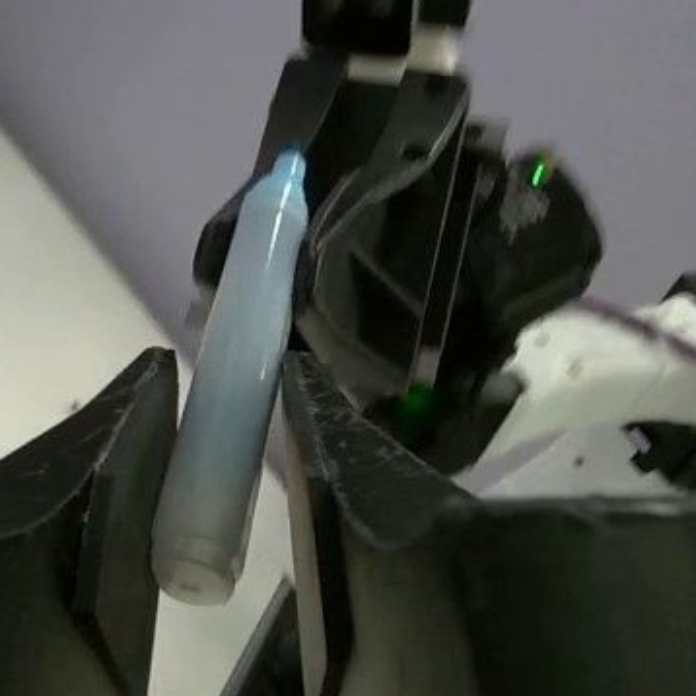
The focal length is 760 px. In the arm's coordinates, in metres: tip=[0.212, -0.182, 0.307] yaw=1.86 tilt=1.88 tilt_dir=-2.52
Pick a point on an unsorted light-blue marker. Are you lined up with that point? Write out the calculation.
Unsorted light-blue marker: pixel (203, 522)
Going straight down, the gripper lands at: (228, 363)
Error right in the image ≈ 0.000 m
Error up in the image ≈ -0.041 m
Image right, in the arm's axes = (cos(yaw), sin(yaw)) = (cos(1.86), sin(1.86)) = (-0.285, 0.958)
Image up, in the arm's axes = (-sin(yaw), cos(yaw)) = (-0.958, -0.285)
Move = error right * image right + error up * image up = 0.000 * (-0.285, 0.958) + (-0.041) * (-0.958, -0.285) = (0.039, 0.012) m
New position = tip + move = (0.212, -0.182) + (0.039, 0.012) = (0.251, -0.170) m
Length of the move = sqrt(0.039^2 + 0.012^2) = 0.041 m
Lined up (within 0.02 m)? 0.041 >= 0.02, so no
